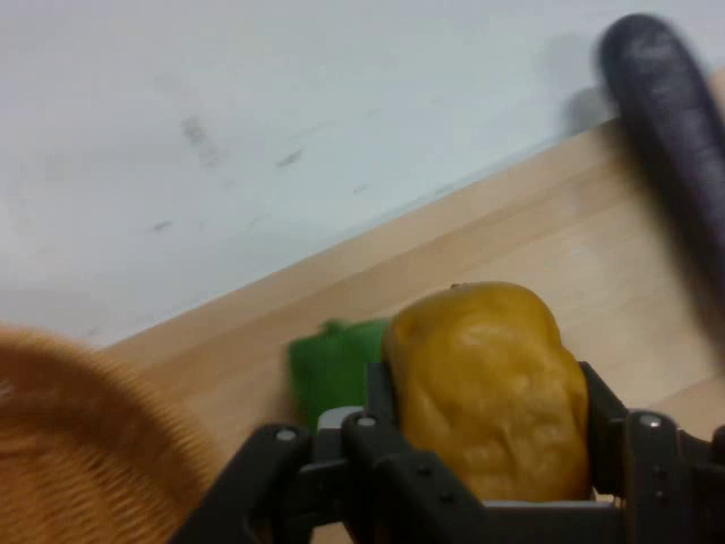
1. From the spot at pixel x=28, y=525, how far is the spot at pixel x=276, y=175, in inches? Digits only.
8.5
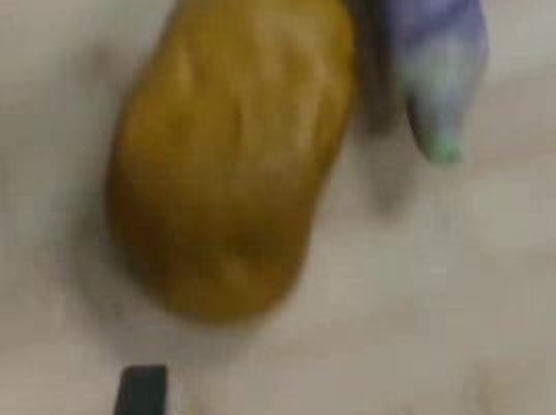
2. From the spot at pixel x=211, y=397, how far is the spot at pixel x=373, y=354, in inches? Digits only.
1.8
